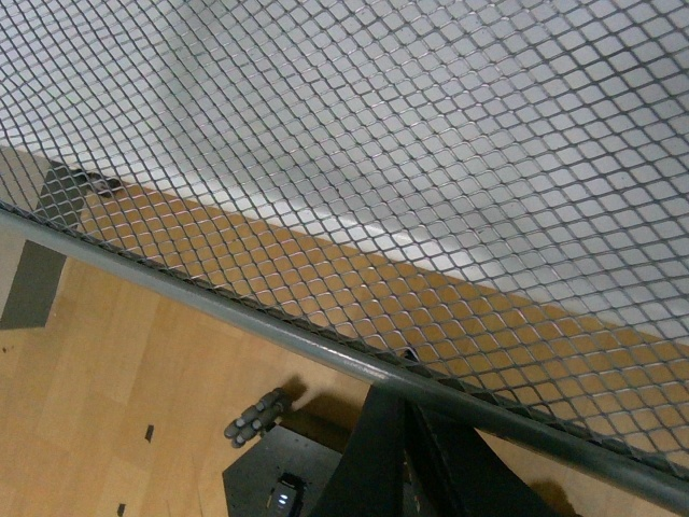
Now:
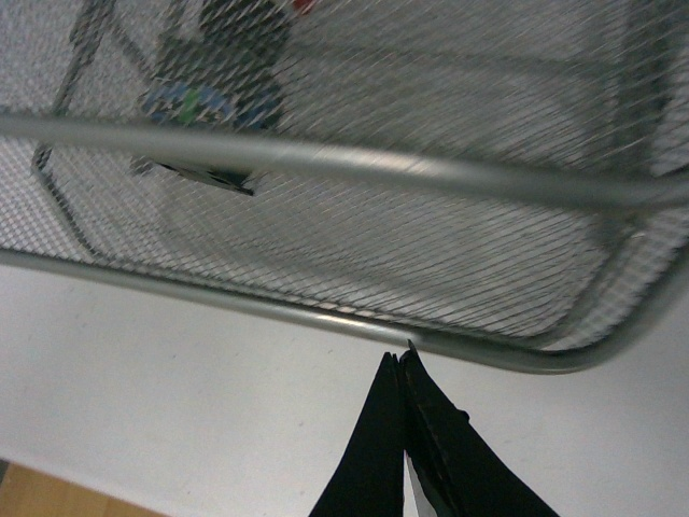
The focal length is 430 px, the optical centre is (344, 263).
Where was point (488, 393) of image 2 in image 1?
out of view
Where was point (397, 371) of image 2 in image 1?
on the gripper
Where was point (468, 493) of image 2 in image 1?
on the gripper
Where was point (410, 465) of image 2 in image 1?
on the gripper
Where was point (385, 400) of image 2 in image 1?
on the gripper
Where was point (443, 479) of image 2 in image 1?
on the gripper
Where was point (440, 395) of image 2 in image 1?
on the gripper
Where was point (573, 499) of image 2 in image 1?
out of view
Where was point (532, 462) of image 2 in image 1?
out of view
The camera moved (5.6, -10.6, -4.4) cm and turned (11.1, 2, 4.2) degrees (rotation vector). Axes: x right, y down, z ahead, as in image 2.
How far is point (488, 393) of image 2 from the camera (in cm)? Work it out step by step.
Same point in image 1: out of view, so can't triangulate
Depth by eye: about 19.5 cm
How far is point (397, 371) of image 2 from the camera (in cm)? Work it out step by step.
Same point in image 1: it moves with the camera, so can't triangulate
Depth by eye: about 9.1 cm
